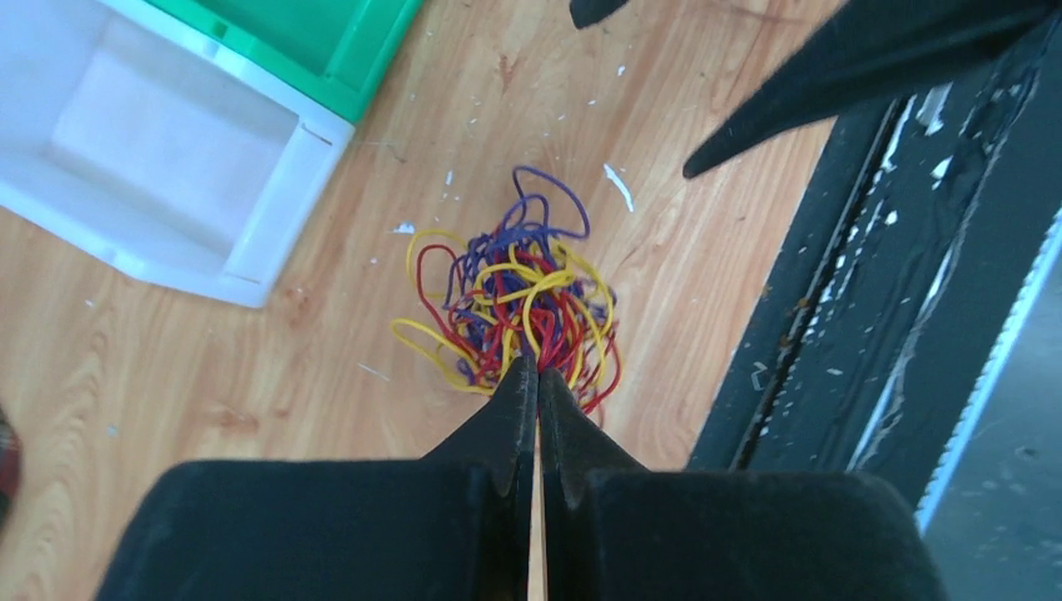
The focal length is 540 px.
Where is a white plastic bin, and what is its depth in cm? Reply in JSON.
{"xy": [170, 153], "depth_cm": 33.2}
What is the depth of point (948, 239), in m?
0.344
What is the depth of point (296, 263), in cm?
34.1
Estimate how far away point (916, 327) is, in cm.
34.6
